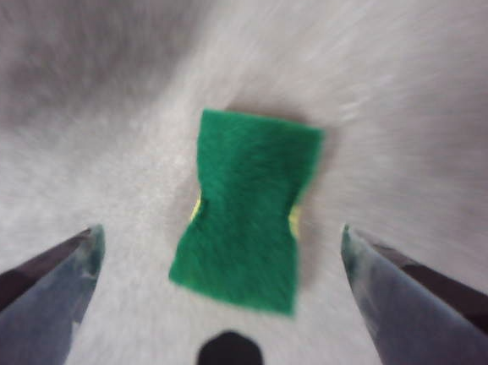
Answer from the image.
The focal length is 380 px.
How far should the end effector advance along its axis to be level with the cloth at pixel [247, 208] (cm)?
~6.7 centimetres
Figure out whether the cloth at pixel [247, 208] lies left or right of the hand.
right
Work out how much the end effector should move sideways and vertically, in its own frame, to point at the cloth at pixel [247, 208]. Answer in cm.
right by 1.3 centimetres, down by 2.6 centimetres
